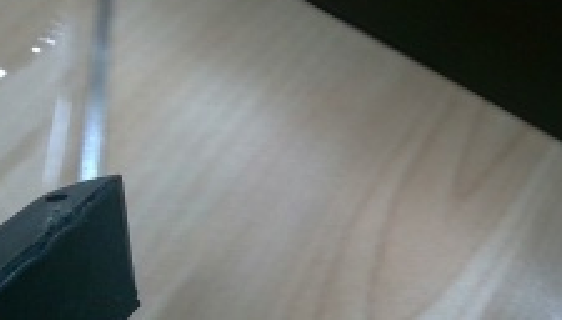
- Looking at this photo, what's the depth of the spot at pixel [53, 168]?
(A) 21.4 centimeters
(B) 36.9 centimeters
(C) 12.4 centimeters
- (C) 12.4 centimeters
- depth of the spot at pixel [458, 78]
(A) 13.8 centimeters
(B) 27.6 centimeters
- (A) 13.8 centimeters
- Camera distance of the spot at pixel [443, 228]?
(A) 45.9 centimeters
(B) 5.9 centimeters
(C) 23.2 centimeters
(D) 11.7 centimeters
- (D) 11.7 centimeters
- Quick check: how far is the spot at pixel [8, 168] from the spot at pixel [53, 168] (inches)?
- 0.4 inches
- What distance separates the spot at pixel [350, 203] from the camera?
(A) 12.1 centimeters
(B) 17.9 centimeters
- (A) 12.1 centimeters
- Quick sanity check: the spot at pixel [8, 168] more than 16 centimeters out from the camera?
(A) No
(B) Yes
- (A) No
